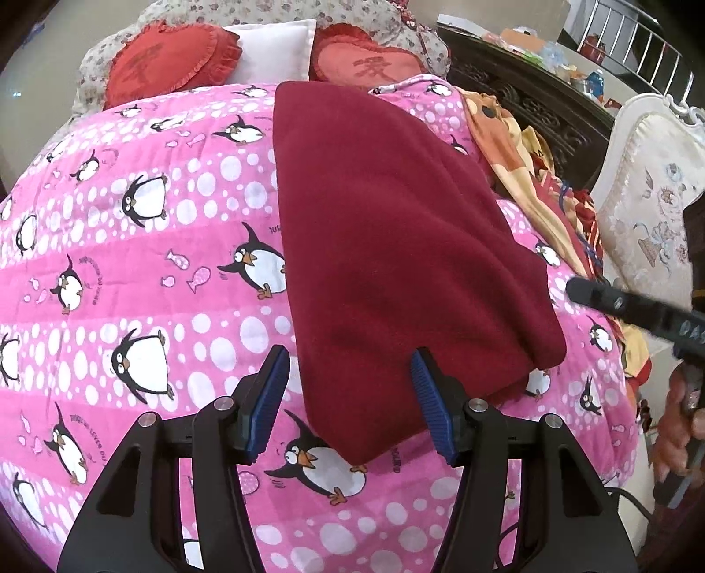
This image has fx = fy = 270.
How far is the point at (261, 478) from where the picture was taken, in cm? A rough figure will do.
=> 12 cm.
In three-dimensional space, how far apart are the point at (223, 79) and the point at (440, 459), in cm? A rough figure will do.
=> 73 cm.
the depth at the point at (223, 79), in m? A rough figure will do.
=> 0.43 m.
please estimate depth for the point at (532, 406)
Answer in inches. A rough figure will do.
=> 7 in.
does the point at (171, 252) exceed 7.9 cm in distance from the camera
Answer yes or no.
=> Yes.
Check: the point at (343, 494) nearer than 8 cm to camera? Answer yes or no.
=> No.
